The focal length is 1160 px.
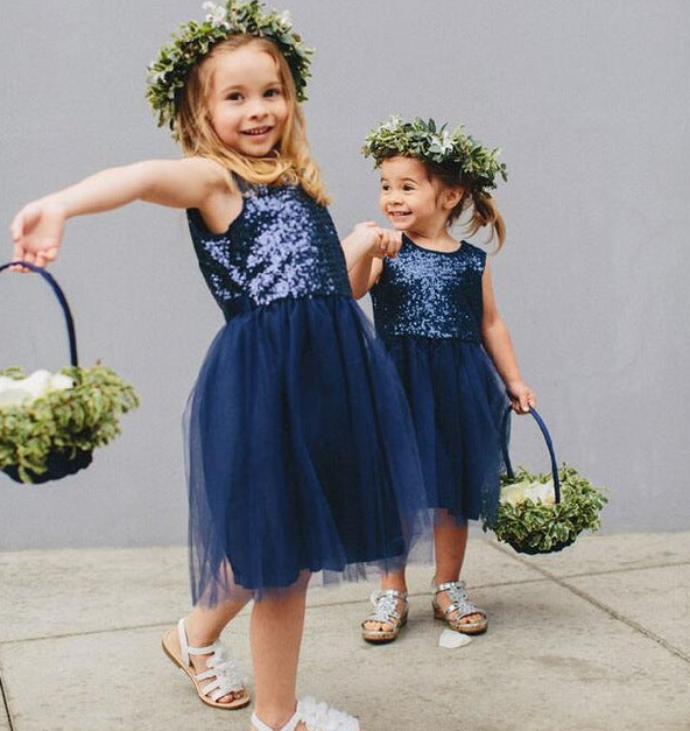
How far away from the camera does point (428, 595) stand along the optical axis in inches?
163

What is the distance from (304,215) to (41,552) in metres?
2.43

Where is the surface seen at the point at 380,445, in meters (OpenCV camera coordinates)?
(0.09, 0.20, 2.84)

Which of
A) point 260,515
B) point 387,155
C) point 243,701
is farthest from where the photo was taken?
point 387,155

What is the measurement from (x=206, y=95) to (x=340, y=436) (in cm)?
91

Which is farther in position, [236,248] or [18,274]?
[18,274]

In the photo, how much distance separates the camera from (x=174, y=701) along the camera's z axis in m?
3.22

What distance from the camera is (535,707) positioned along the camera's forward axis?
3.11 m

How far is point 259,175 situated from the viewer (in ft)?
9.26

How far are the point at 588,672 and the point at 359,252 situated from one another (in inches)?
54.1

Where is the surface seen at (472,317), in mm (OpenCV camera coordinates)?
(411, -154, 3746)

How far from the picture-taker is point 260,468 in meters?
2.65

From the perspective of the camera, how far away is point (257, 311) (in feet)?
9.15

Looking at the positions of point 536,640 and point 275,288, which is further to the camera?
point 536,640

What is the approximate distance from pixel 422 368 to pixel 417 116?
1.50 m

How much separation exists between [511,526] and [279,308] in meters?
1.18

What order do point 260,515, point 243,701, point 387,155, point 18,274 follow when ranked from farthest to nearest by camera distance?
point 18,274 → point 387,155 → point 243,701 → point 260,515

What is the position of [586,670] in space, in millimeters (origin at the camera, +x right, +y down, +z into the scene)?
(700, 884, 3364)

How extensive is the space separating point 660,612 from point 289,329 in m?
1.88

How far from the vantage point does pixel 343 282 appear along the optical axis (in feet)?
9.56

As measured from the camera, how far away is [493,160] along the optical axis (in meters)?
3.77

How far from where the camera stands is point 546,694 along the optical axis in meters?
3.20

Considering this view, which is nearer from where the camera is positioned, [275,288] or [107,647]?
[275,288]
